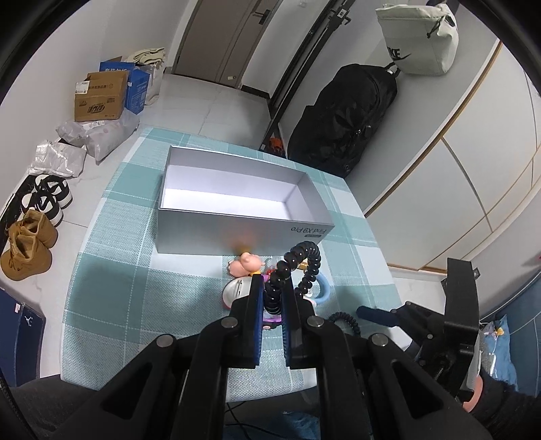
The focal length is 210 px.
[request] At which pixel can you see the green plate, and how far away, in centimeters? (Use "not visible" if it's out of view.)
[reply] not visible
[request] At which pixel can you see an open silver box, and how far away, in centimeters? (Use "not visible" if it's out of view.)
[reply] (x=237, y=234), 19.1cm
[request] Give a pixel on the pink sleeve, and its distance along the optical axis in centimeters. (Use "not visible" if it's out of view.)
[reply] not visible
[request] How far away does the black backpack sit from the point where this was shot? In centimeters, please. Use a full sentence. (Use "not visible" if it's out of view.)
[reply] The distance between the lens and the black backpack is 48.4cm.
